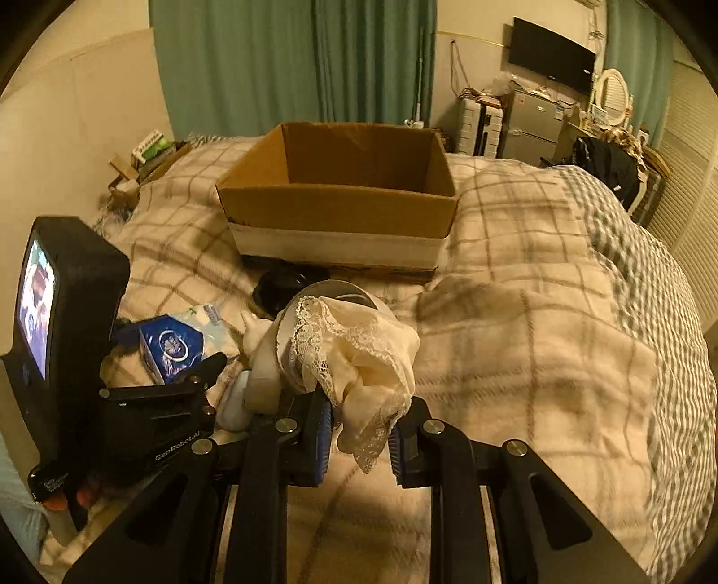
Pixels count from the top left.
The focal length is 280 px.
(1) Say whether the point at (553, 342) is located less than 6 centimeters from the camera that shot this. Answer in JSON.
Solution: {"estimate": false}
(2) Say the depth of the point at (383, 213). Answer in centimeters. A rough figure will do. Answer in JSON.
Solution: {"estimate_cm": 22}
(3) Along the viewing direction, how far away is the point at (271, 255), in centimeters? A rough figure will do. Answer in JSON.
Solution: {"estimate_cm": 27}
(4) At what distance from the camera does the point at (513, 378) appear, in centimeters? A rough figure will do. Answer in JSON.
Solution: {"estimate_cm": 13}
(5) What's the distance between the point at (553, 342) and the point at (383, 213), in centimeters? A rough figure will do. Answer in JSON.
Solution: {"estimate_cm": 16}
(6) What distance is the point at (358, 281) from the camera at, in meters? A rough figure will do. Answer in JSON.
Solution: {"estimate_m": 0.30}
